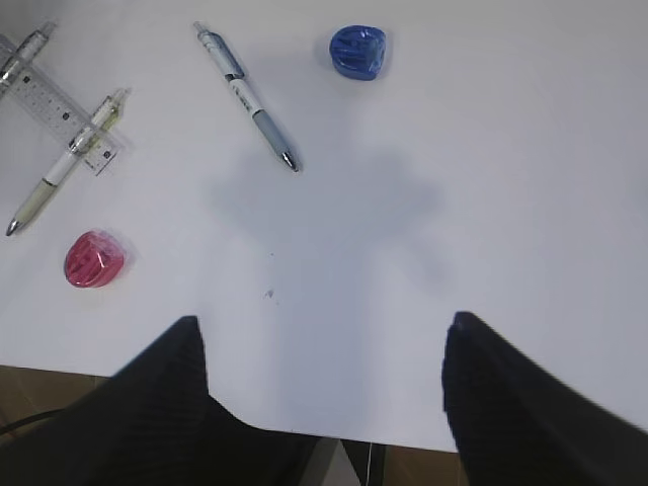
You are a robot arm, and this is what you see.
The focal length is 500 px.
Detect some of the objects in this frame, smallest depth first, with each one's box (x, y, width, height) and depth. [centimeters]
- pen: [193, 22, 107, 150]; 39.1 cm
- pen: [6, 89, 121, 147]; 40.4 cm
- clear plastic ruler: [0, 34, 123, 141]; 41.6 cm
- pen: [0, 22, 55, 75]; 42.3 cm

